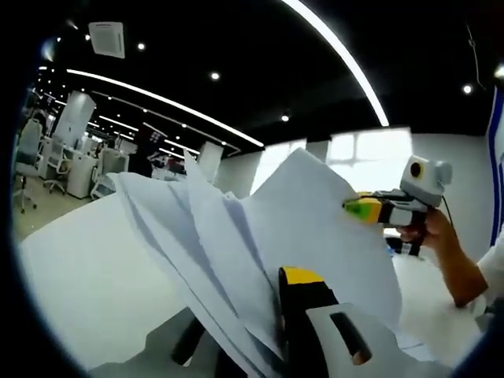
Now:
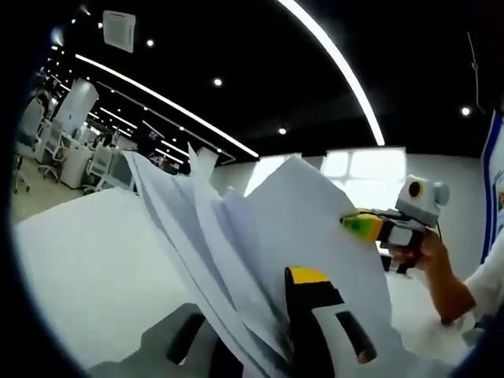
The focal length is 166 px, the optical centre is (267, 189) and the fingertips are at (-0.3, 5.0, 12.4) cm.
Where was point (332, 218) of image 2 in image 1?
[335, 204]
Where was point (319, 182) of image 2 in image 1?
[321, 172]
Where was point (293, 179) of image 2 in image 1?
[296, 172]
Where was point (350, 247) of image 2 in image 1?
[352, 232]
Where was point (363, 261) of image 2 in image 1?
[366, 245]
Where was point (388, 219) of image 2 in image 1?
[389, 201]
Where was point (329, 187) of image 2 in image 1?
[331, 176]
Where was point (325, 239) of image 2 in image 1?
[327, 227]
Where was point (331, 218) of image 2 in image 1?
[333, 204]
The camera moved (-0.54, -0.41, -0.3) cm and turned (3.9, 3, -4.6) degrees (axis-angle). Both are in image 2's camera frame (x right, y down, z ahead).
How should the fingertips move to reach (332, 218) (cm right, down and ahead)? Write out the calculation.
In image 1: (335, 204)
Lens distortion: small
Without the rotation = (335, 204) rotated by (-3.9, -3, 4.6) degrees = (324, 220)
Disparity in x = 324 − 332 = -8 px, too small to triangulate
Estimated depth ≈ 17.0 cm
Right of the camera ≈ 7.2 cm
Down from the camera ≈ 3.2 cm
Offset = (right, down, depth) − fingertips = (7.2, 3.2, 17.0) − (-0.3, 5.0, 12.4) = (7.5, -1.8, 4.6) cm
Between the fingers? no
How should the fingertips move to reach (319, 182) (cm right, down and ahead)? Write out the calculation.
In image 1: (321, 172)
Lens distortion: small
Without the rotation = (321, 172) rotated by (-3.9, -3, 4.6) degrees = (312, 187)
Disparity in x = 312 − 319 = -7 px, too small to triangulate
Estimated depth ≈ 17.4 cm
Right of the camera ≈ 5.7 cm
Down from the camera ≈ -0.8 cm
Offset = (right, down, depth) − fingertips = (5.7, -0.8, 17.4) − (-0.3, 5.0, 12.4) = (6.0, -5.8, 5.0) cm
Between the fingers? no
